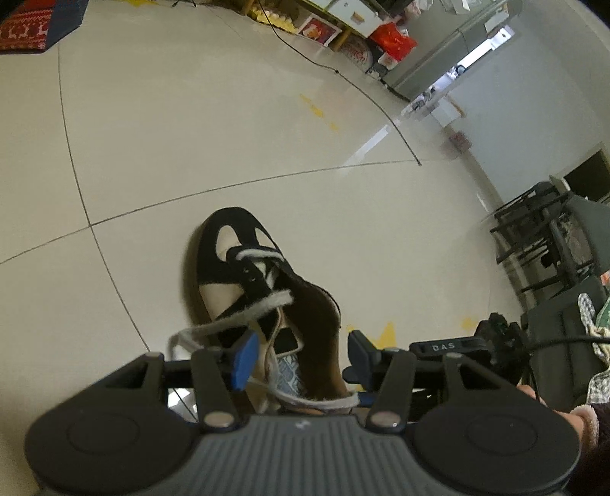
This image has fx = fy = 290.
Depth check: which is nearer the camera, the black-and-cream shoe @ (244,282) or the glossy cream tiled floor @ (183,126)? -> That's the black-and-cream shoe.
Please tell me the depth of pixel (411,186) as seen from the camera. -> 82.2 cm, roughly.
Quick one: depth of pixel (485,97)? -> Somewhere near 234.7 cm.
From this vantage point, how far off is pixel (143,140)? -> It's roughly 30.1 cm from the lens.
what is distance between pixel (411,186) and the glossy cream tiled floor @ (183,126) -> My estimate is 69.8 cm.
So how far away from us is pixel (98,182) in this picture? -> I'd estimate 24.1 cm.
